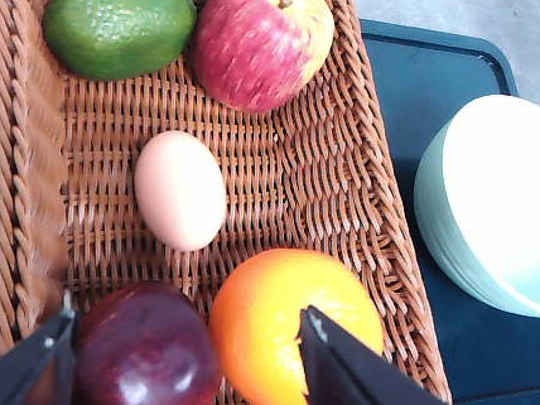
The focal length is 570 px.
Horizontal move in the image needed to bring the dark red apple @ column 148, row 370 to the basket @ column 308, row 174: right.
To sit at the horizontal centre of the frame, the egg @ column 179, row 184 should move right.
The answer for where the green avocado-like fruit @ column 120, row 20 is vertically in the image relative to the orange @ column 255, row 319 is up.
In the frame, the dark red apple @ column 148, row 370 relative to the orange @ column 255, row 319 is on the left.
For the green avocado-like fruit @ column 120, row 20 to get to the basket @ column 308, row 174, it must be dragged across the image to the right.
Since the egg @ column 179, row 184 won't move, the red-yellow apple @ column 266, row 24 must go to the left in the image to meet it.
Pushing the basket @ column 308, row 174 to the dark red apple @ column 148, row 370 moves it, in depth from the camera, closer
